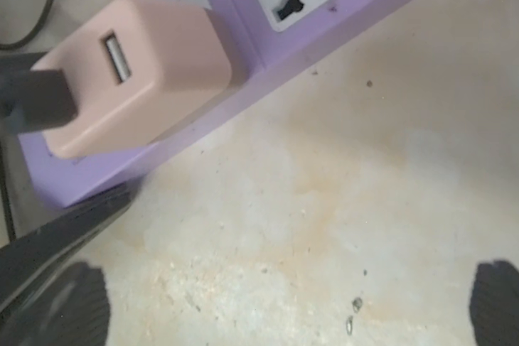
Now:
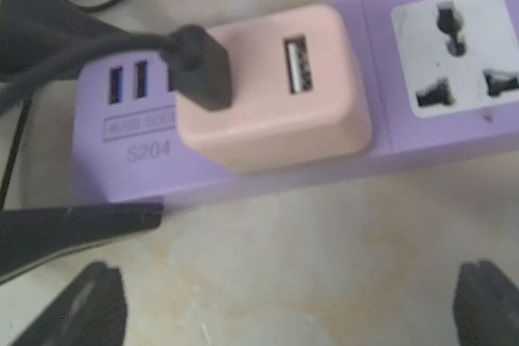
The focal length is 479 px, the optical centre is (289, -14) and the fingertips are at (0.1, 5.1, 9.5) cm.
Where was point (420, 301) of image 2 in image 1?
[347, 232]
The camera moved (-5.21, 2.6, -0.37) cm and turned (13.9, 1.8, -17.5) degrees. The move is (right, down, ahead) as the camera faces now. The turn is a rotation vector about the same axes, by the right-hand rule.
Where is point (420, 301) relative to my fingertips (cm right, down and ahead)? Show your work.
In image 1: (347, 232)
Lens distortion: small
Corrected for the turn = (347, 232) rotated by (-13.9, -1.8, 17.5) degrees = (231, 407)
Disparity in x = 231 - 420 = -189 px
Pixels from centre = 231 - 289 = -58 px
Depth = (focal length × move right - pixels from centre × move ahead) / disparity = (479 × (-5.21) - (-58) × (-0.37)) / (-189) = (-2495.59 - 21.46) / (-189) = -2517.05 / (-189) = 13.3 cm
Right of the camera ≈ 3.7 cm
Down from the camera ≈ 8.2 cm
Offset = (right, down, depth) - fingertips = (3.7, 8.2, 13.3) - (0.1, 5.1, 9.5) = (3.6, 3.1, 3.8) cm
Would the fingertips close on that exact spot? no
